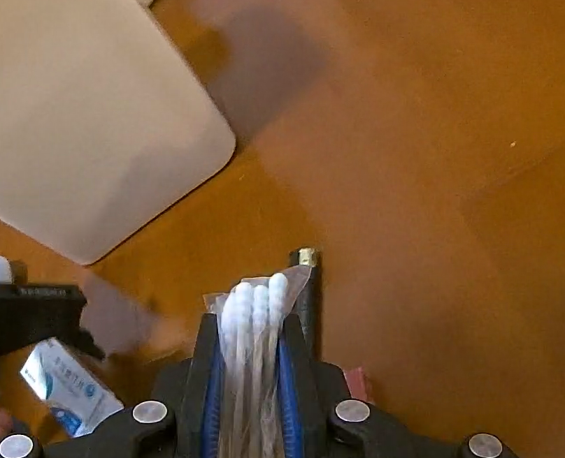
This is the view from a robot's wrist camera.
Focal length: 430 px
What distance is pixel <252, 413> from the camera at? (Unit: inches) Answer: 4.1 inches
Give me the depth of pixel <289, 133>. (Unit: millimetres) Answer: 380 millimetres
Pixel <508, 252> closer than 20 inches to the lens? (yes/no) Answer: yes
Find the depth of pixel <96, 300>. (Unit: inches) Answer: 14.9 inches
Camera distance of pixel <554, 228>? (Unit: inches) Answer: 9.6 inches
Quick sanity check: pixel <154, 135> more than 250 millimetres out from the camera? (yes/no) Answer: yes
